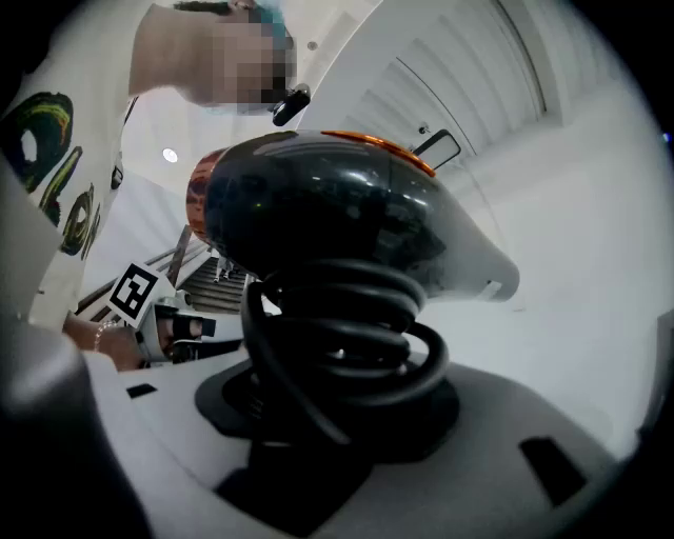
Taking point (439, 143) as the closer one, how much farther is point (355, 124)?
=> 24.4 centimeters
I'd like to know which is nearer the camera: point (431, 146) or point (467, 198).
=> Point (431, 146)
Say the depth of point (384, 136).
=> 103.8 centimeters
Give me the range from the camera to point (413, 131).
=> 95.3 centimeters
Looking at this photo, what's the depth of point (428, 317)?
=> 114.5 centimeters
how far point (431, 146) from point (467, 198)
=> 67.2 centimeters
